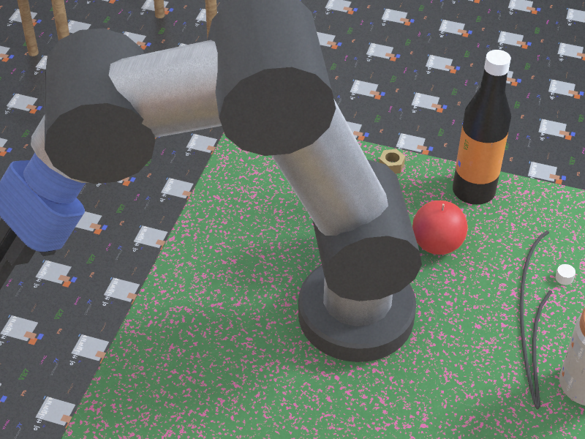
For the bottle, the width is 6 centimeters.
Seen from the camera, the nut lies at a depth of 156 centimeters.
